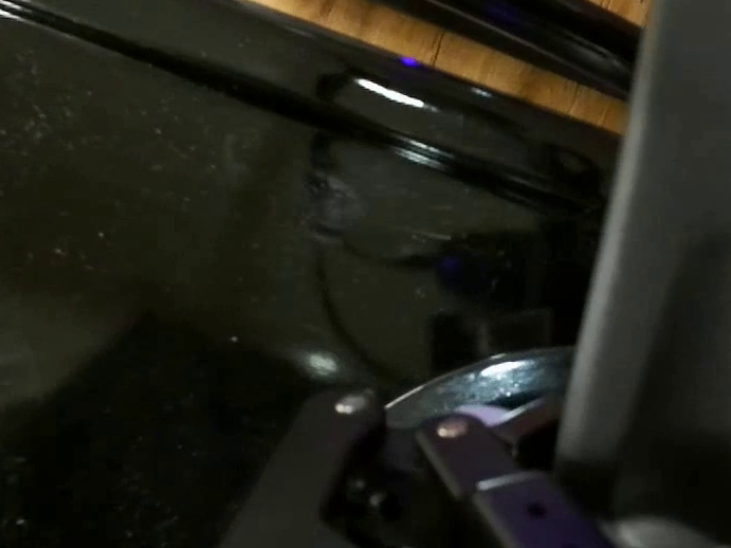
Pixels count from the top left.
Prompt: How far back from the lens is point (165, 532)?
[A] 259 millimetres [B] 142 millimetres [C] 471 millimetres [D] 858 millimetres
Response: [A] 259 millimetres

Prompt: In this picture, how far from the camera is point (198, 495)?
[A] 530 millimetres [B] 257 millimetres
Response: [B] 257 millimetres

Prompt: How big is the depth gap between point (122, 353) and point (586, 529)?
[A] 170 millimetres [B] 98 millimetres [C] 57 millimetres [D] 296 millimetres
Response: [A] 170 millimetres

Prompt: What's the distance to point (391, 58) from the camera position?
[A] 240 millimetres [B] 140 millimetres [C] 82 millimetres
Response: [A] 240 millimetres

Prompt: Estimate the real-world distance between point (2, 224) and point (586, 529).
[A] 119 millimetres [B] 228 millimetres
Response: [B] 228 millimetres

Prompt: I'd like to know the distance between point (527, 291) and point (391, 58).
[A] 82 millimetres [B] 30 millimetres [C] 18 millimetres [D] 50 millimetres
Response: [A] 82 millimetres

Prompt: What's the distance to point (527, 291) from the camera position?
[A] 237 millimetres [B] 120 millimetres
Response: [A] 237 millimetres

